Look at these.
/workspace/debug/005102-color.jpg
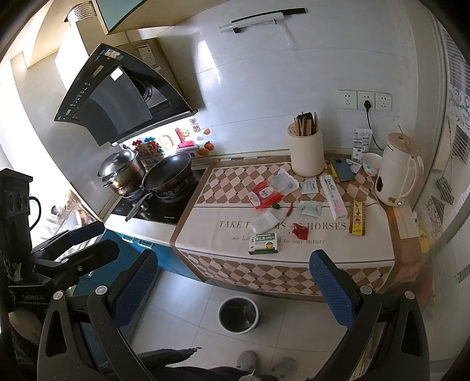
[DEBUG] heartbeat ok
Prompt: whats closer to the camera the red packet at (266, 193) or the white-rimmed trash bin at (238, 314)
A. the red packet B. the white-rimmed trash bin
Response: A.

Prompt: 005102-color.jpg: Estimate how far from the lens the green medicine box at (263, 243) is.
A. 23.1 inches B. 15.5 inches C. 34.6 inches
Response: A.

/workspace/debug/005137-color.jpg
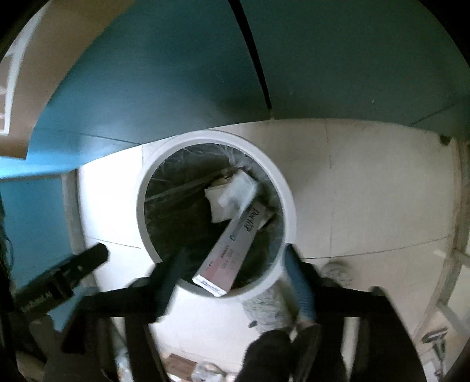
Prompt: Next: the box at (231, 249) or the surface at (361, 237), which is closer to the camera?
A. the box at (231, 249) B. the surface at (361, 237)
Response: A.

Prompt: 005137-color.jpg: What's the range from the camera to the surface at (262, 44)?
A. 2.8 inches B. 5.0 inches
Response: B.

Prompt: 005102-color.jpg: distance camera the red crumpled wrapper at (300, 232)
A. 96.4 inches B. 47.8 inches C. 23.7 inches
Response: C.

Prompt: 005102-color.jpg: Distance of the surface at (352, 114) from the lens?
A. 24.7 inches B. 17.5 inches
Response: A.

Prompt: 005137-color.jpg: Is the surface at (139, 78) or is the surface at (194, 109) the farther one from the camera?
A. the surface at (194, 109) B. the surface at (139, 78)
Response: A.

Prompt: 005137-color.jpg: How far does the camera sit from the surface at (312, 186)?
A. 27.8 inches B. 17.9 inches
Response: B.

